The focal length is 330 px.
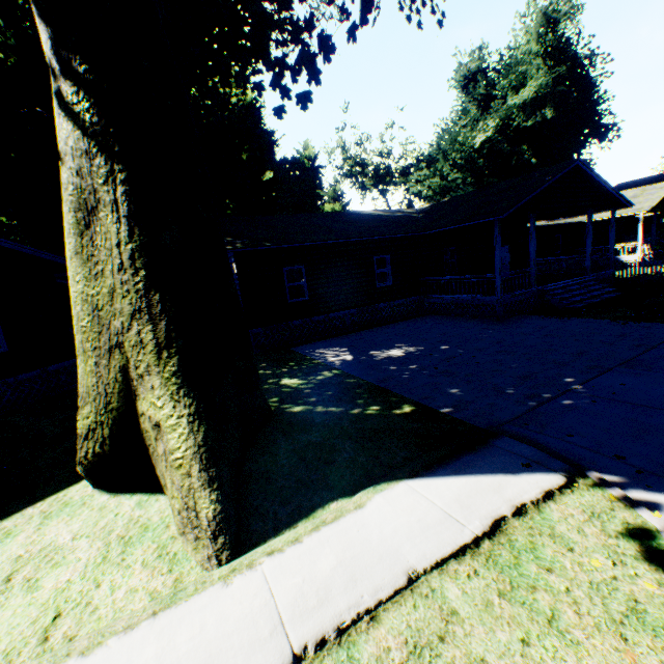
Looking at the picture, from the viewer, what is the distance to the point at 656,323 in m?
11.4

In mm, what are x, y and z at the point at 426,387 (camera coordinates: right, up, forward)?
(2408, -1408, 8422)

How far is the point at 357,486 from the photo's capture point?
502cm

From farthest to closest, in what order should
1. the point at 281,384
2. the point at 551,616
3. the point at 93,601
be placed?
the point at 281,384, the point at 93,601, the point at 551,616

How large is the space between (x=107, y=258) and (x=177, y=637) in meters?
4.98

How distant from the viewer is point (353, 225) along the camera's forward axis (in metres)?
17.5

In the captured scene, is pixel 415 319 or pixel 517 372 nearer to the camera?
pixel 517 372

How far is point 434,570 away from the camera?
3420mm

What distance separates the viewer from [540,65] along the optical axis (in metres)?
34.1

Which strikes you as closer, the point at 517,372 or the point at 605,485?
the point at 605,485

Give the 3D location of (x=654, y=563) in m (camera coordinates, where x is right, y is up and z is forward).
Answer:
(3.09, -2.22, 3.19)

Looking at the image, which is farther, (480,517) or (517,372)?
(517,372)

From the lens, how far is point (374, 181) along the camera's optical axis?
60.0 metres

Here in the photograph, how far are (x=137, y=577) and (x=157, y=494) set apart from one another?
167cm

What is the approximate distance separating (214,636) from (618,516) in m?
4.46

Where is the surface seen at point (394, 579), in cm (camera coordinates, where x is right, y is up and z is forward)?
(64, -252, 338)

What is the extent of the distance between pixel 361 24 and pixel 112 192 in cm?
1698

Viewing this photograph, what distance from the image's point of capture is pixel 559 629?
2.76m

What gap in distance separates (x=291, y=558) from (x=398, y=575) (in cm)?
122

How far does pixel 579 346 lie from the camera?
10.1 meters

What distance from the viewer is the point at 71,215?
5.38 m

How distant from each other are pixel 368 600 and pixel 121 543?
11.4ft

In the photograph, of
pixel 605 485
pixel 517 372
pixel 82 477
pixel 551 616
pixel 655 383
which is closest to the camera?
pixel 551 616
